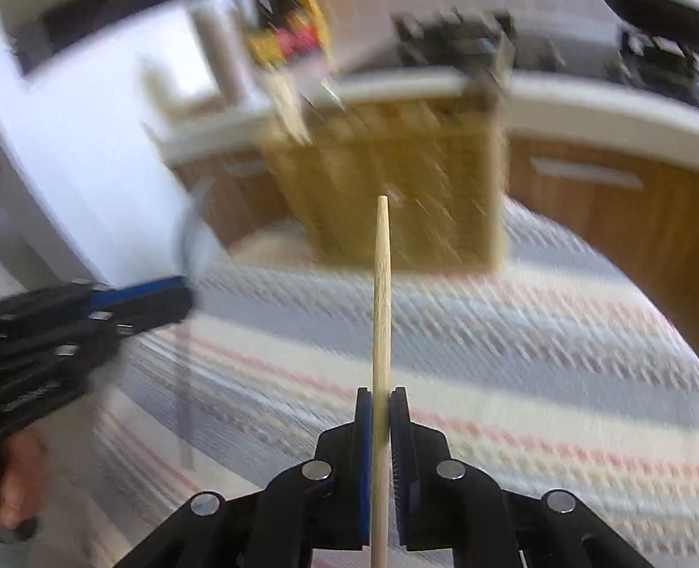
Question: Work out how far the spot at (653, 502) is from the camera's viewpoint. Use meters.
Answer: It's about 0.130 m away.

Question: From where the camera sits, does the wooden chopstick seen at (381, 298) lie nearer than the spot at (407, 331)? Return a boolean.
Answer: True

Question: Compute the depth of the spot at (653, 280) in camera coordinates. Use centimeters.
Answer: The camera is 40.3 cm from the spot at (653, 280).

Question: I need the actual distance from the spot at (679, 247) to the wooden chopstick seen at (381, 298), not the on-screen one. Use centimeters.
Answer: roughly 50.3 cm

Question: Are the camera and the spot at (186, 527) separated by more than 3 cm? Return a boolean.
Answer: True

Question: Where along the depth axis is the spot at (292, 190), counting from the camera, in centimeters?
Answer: Approximately 29.2 cm.

